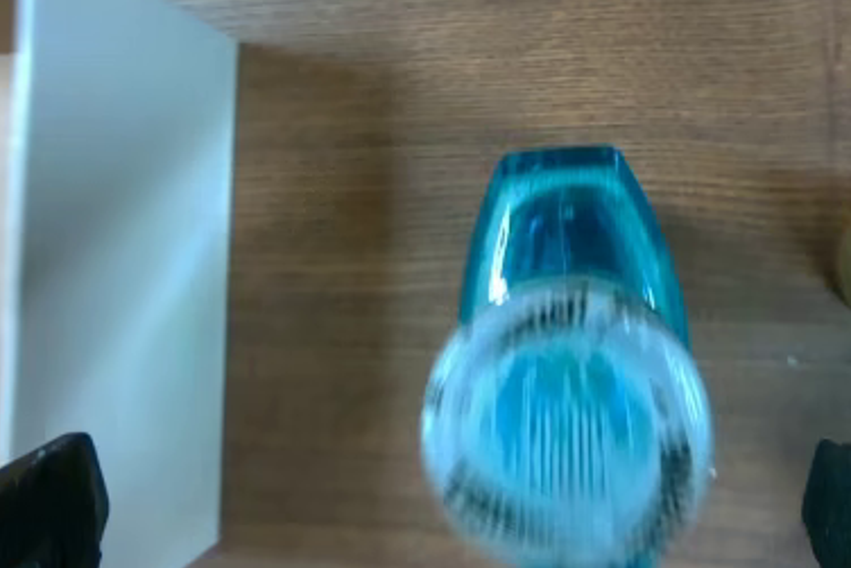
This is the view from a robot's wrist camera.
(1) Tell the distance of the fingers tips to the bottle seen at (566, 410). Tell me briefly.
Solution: About 0.024m.
